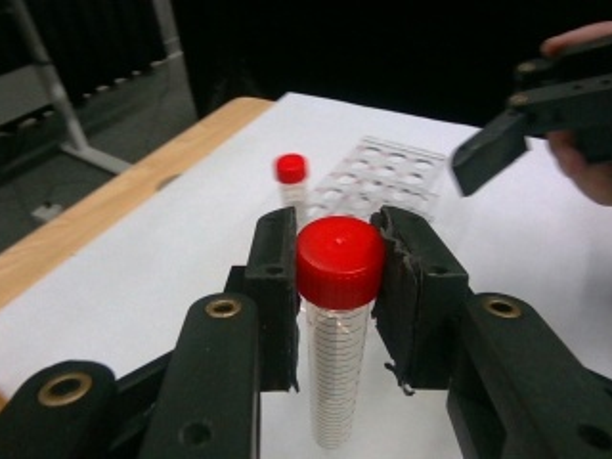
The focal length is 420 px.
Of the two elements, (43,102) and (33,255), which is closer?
(33,255)

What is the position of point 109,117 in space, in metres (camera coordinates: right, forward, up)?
(-0.953, 1.985, 0.545)

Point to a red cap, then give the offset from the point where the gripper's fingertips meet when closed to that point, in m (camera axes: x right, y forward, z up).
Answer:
(339, 264), offset (-0.001, -0.026, -0.001)

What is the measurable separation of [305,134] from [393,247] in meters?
0.471

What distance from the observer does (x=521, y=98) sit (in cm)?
19.5

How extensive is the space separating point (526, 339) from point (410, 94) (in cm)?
113.0

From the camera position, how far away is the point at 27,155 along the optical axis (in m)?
1.743

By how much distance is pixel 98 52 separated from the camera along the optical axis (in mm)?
2072

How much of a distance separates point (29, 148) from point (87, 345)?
6.115 feet

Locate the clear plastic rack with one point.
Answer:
(385, 173)

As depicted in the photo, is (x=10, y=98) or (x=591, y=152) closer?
(x=591, y=152)

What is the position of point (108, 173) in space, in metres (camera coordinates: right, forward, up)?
(-0.771, 1.592, 0.220)

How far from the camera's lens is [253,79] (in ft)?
5.075

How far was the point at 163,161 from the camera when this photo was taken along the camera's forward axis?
543mm

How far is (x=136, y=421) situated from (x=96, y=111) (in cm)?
231.6

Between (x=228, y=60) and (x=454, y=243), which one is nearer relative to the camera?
(x=454, y=243)

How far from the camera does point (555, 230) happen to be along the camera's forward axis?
1.265 feet

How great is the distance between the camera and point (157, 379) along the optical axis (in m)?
0.068

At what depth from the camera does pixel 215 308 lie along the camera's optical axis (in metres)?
0.070
